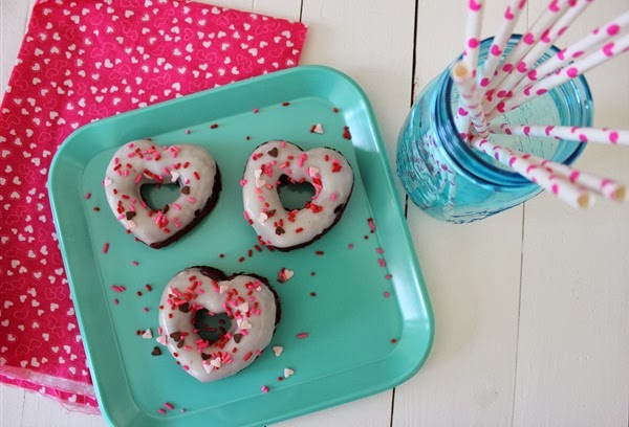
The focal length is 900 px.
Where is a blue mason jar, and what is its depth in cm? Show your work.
Location: (472, 170)
Edges: (400, 180), (591, 103)
Size in the image = sqrt((591 - 400)**2 + (180 - 103)**2) = 206 px
True size ~ 11.7 cm
Depth = focal length * true size / size in the image = 900 * 11.7 / 206 = 51.1 cm
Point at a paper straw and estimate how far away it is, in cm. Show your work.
Location: (536, 173)
Edges: (474, 138), (590, 204)
Size in the image = sqrt((590 - 474)**2 + (204 - 138)**2) = 133 px
True size ~ 5.9 cm
Depth = focal length * true size / size in the image = 900 * 5.9 / 133 = 39.9 cm
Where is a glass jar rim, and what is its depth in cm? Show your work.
Location: (479, 158)
Edges: (443, 143), (590, 118)
Size in the image = sqrt((590 - 443)**2 + (143 - 118)**2) = 149 px
True size ~ 7.9 cm
Depth = focal length * true size / size in the image = 900 * 7.9 / 149 = 47.7 cm
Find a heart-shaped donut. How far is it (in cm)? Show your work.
Location: (217, 300)
Edges: (160, 330), (280, 309)
Size in the image = sqrt((280 - 160)**2 + (330 - 309)**2) = 122 px
True size ~ 7.7 cm
Depth = focal length * true size / size in the image = 900 * 7.7 / 122 = 56.8 cm
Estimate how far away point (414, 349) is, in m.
0.59
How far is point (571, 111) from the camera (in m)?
0.49
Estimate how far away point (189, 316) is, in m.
0.57
